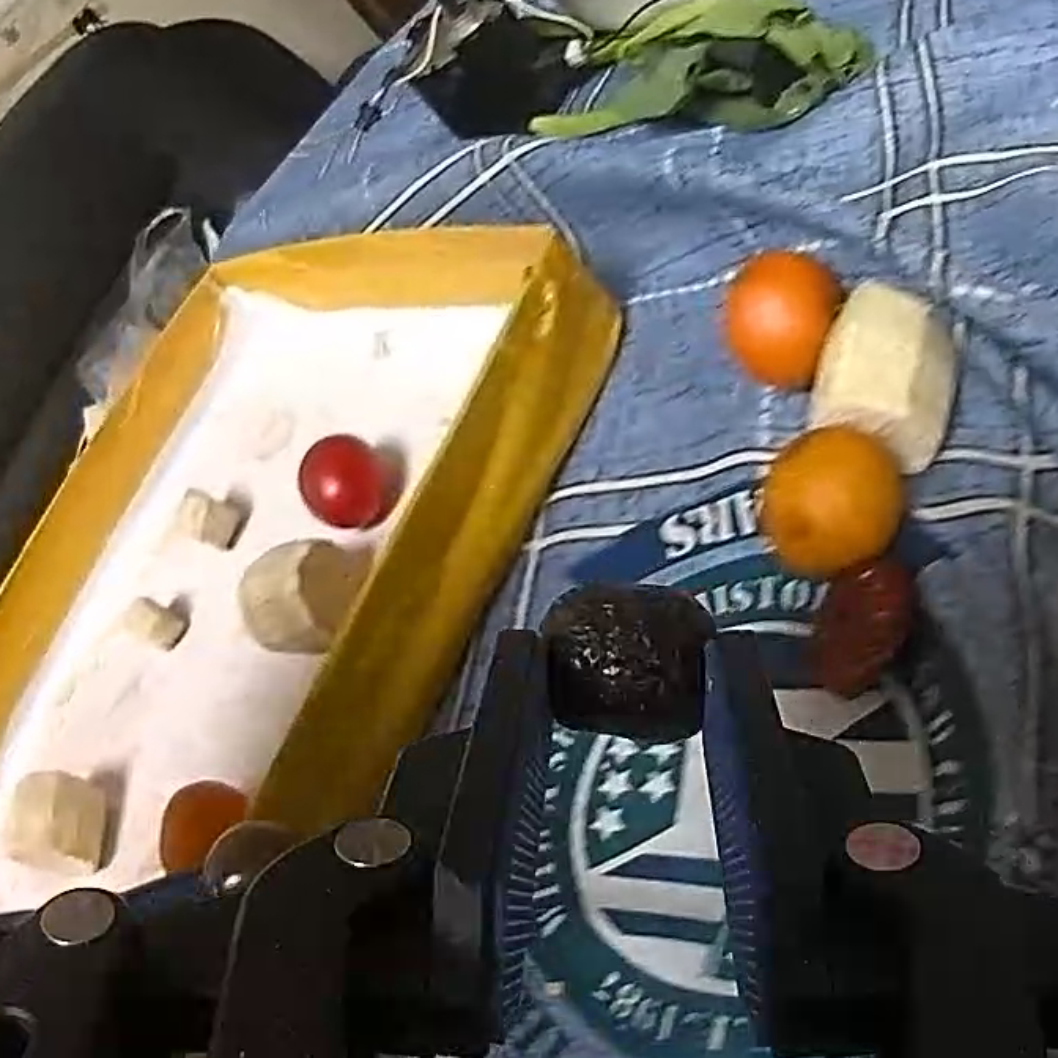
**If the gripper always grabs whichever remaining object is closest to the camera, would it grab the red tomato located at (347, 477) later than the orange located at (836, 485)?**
yes

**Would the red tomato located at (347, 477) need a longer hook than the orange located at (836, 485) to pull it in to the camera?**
yes

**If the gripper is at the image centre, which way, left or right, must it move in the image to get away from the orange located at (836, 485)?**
left

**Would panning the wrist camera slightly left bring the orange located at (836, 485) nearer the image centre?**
no

